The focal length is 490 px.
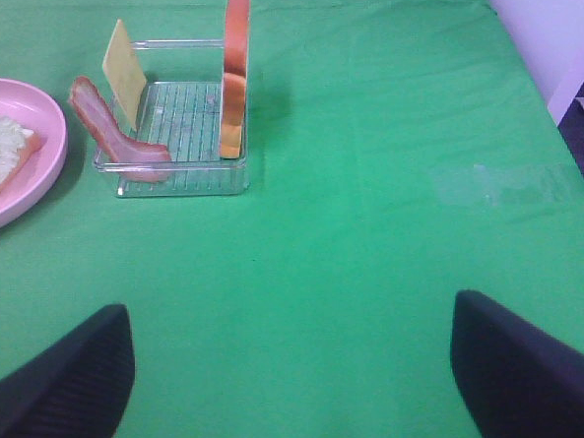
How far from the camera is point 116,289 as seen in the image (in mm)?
390

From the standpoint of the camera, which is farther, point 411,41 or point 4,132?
point 411,41

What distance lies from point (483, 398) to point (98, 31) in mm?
628

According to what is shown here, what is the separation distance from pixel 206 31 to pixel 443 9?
314 millimetres

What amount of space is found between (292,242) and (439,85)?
0.902ft

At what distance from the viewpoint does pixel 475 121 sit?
1.709ft

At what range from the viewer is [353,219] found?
0.44m

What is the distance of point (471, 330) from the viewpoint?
110 millimetres

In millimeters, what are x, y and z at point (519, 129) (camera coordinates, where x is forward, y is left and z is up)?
(515, -236, 93)

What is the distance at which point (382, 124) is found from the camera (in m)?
0.52

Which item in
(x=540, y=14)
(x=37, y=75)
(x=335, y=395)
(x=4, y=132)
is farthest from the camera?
(x=540, y=14)

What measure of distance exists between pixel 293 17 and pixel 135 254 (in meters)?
0.39

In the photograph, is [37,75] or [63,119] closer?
[63,119]

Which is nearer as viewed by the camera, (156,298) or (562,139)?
(156,298)

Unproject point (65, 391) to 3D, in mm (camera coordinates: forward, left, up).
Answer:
(87, 39, -30)

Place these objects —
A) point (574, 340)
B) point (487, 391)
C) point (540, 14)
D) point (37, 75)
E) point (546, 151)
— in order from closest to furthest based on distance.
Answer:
point (487, 391) → point (574, 340) → point (546, 151) → point (37, 75) → point (540, 14)

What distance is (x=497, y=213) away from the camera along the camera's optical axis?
446mm

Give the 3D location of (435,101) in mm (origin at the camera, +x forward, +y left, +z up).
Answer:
(539, -157, 128)

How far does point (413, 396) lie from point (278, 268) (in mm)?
138

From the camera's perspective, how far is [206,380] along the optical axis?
13.73 inches

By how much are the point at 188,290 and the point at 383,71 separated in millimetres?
346

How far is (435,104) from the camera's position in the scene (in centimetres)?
53.6

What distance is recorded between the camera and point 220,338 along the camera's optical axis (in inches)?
14.46
